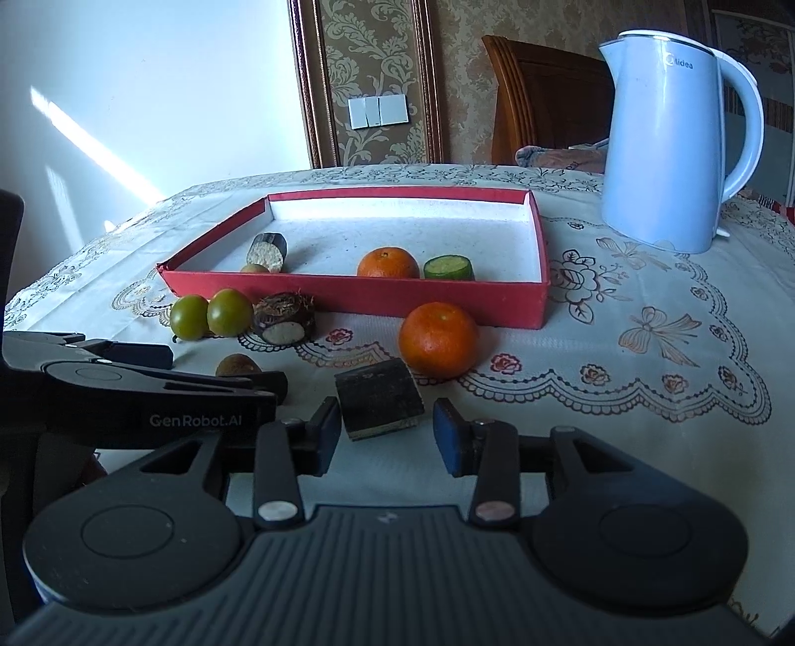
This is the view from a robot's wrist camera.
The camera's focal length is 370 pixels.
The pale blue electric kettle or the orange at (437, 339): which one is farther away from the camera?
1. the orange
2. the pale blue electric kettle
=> 2
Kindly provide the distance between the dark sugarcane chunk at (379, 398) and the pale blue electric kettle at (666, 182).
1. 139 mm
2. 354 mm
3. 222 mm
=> 2
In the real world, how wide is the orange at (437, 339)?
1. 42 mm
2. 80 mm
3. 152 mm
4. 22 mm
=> 1
